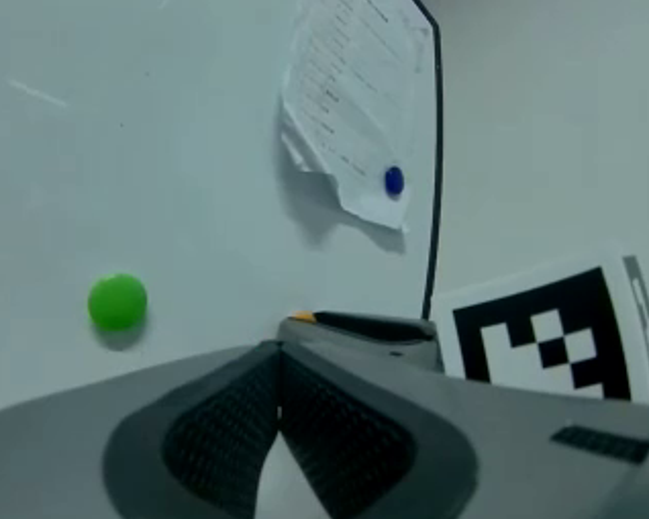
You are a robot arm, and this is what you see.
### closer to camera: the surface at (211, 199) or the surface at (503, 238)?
The surface at (211, 199)

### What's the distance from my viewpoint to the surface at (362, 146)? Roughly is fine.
28 cm

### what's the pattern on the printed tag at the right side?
black and white squares

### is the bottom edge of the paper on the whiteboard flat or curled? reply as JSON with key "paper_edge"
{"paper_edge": "curled"}

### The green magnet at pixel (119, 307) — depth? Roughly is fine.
13 cm

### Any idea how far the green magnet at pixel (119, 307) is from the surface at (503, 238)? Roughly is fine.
108 cm

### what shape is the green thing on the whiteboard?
round

